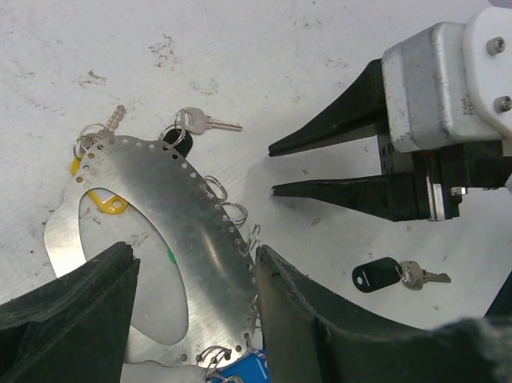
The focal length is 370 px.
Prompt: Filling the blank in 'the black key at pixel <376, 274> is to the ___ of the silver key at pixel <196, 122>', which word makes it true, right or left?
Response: right

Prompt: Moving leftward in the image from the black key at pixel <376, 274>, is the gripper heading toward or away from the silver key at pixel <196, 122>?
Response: toward

